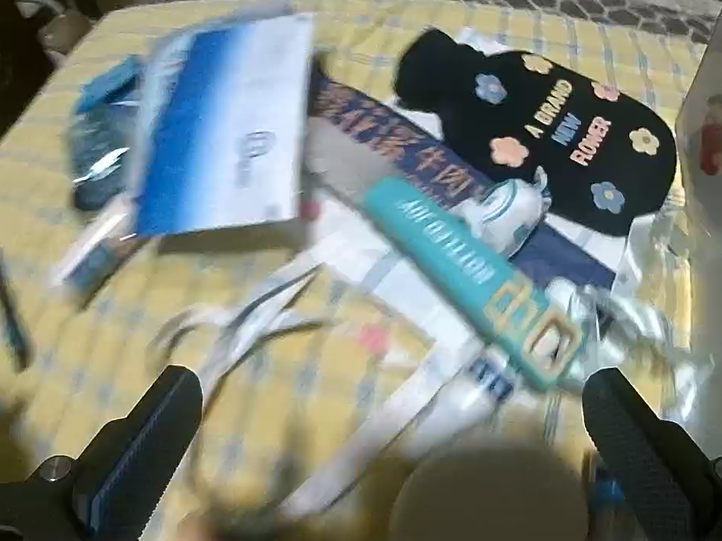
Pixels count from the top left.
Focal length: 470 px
Would a gripper entering from the right border of the photo reach the teal box near (480, 290) sooner than one entering from the left border?
yes
Would rotating the camera to the right push the teal box near (480, 290) further from the centre of view?
no
